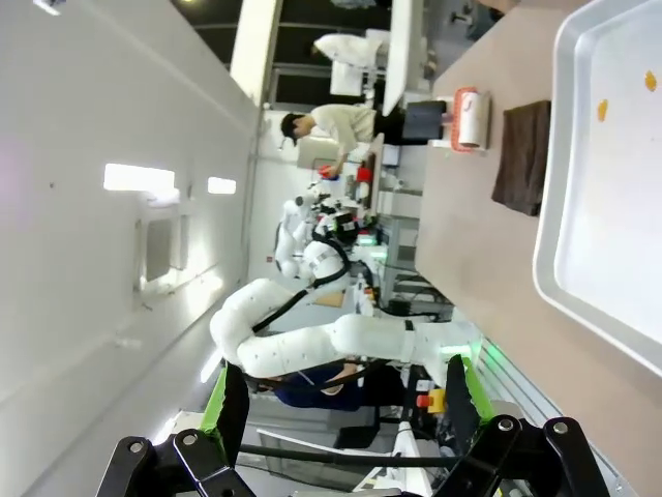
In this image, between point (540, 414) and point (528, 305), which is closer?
point (528, 305)

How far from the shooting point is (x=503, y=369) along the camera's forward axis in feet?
2.586

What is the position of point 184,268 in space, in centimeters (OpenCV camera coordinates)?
(-157.8, 13.3, 386.7)

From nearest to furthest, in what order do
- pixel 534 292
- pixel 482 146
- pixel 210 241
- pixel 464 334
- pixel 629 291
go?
pixel 629 291 → pixel 534 292 → pixel 482 146 → pixel 464 334 → pixel 210 241

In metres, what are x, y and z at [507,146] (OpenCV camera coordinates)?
(0.297, -0.184, 0.567)

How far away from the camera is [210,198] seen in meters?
4.449

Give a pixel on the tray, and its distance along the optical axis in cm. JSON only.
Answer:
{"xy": [610, 198], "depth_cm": 31.8}

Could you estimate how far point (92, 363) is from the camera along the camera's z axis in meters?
2.221

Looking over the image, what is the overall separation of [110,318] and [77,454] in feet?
3.484

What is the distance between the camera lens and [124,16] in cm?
190.9

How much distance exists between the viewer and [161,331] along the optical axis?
340.5cm

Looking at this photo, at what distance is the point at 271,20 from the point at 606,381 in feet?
22.085

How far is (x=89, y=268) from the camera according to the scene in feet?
7.120

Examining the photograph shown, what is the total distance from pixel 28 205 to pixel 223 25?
5.201m

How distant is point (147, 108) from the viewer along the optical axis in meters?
2.592

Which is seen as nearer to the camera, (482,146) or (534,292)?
(534,292)

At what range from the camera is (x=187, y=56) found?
9.995 ft

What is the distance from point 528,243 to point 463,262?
267mm
